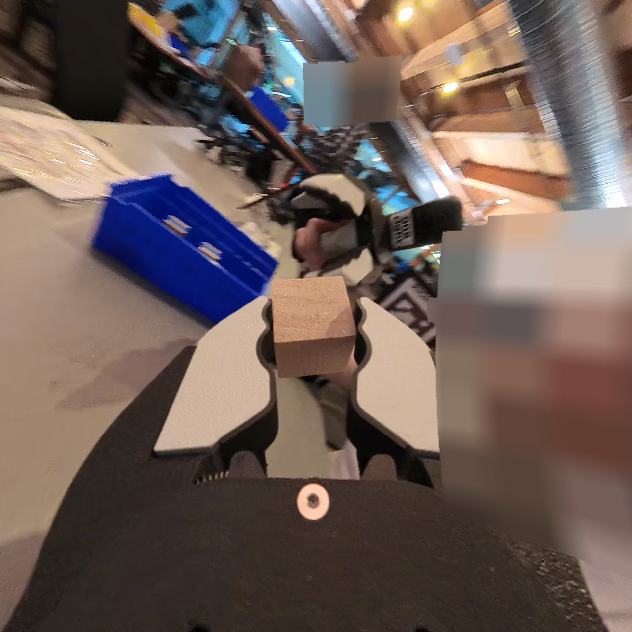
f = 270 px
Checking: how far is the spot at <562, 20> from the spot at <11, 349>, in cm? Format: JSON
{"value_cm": 300.7}
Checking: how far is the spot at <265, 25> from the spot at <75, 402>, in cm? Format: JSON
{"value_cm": 658.5}
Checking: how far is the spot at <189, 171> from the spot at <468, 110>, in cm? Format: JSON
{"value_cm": 558.3}
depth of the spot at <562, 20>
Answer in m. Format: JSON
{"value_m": 1.679}
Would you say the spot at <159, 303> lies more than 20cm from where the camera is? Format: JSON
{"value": true}
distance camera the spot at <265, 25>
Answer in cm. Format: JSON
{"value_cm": 448.8}
